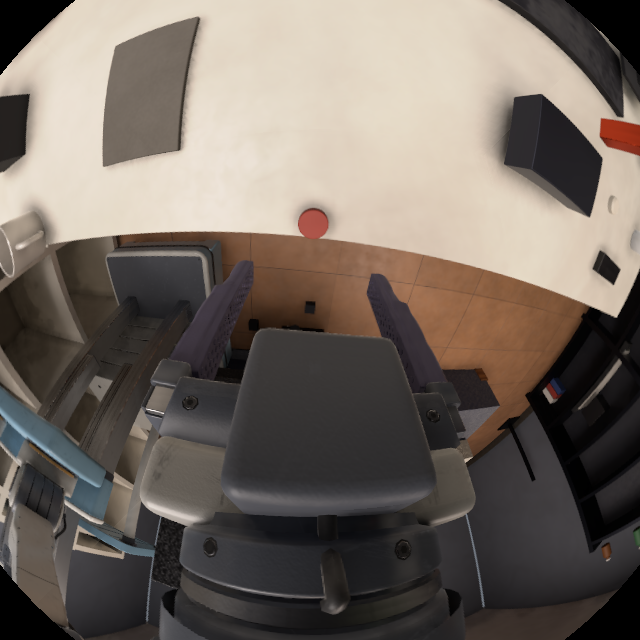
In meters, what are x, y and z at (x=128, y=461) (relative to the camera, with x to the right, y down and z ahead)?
(-1.330, 0.983, 1.107)

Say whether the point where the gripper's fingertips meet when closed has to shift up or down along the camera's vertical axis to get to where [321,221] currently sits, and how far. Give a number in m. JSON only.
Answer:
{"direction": "up", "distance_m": 0.077}

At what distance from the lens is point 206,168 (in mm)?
218

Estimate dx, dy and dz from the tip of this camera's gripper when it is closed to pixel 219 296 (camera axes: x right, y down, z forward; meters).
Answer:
(-0.045, 0.018, -0.051)

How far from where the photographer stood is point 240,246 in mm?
1013

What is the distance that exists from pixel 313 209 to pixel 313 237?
3.2cm

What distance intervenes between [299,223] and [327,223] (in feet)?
0.100

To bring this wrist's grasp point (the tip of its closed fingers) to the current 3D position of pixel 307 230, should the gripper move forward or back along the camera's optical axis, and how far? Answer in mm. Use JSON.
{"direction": "forward", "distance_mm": 89}

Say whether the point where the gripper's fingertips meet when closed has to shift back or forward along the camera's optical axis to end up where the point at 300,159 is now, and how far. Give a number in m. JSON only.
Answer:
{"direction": "forward", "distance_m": 0.055}

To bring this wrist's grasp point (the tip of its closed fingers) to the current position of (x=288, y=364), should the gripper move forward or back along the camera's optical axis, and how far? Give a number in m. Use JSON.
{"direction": "back", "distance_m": 0.123}

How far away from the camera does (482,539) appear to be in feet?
6.627

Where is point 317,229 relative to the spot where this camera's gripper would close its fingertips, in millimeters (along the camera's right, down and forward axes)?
(3, -70, 89)

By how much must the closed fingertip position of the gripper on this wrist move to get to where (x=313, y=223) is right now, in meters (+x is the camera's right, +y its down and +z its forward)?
(-0.001, -0.075, 0.084)

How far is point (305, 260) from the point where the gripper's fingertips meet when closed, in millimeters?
932

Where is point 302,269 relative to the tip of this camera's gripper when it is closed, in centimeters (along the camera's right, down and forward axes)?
(-7.4, -20.1, 92.5)

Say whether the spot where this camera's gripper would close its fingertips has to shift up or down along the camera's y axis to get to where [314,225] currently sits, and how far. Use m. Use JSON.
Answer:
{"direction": "up", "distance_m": 0.073}

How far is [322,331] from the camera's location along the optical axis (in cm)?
123.9

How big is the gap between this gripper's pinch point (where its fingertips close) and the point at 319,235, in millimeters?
113

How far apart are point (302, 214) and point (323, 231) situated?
0.030 m

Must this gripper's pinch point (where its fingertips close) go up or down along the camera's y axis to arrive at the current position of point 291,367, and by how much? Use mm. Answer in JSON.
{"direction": "down", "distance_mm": 38}
